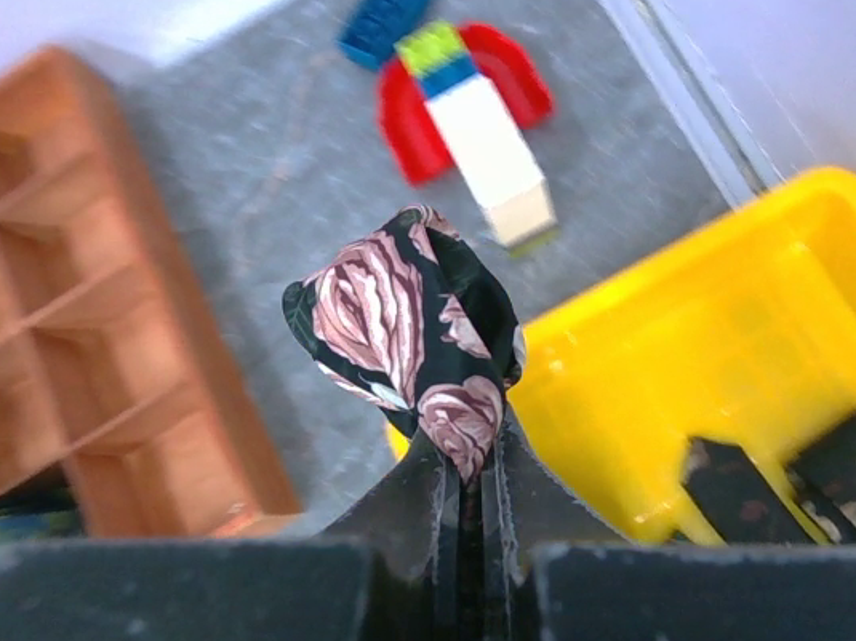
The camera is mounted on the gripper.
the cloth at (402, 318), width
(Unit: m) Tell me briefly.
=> It's about 0.042 m across.
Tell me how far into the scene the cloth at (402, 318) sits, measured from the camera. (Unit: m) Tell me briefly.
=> Estimated at 0.114 m.
